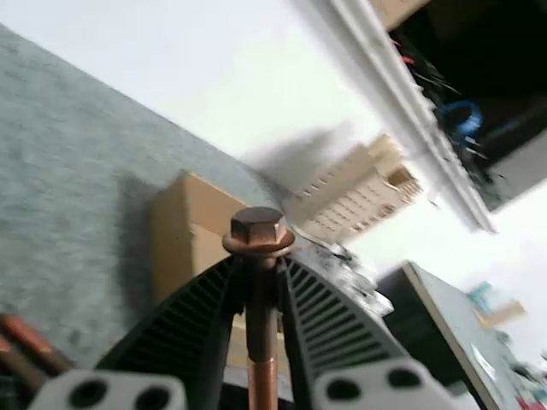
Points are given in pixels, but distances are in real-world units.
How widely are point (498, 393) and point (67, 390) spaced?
1.221 meters

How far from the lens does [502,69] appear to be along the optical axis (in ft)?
2.767

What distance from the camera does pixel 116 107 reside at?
409 mm

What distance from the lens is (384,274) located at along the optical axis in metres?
1.230

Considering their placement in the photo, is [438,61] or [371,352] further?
[438,61]

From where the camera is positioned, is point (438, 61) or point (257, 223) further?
point (438, 61)

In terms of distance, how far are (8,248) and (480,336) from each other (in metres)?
1.502

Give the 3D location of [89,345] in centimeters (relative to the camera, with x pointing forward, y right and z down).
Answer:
(22.6, -10.8, 8.2)

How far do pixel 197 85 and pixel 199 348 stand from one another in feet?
1.412

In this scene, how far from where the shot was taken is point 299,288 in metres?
0.105

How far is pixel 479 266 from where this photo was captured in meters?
1.507

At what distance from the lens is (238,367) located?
12.13 inches

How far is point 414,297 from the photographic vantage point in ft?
4.072

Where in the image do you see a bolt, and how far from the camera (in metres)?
(255, 236), 0.110 metres

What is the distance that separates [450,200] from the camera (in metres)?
0.960

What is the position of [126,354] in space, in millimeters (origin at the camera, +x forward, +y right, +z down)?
(85, -32, 33)

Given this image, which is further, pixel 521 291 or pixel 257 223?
pixel 521 291

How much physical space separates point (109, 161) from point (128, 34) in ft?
0.474
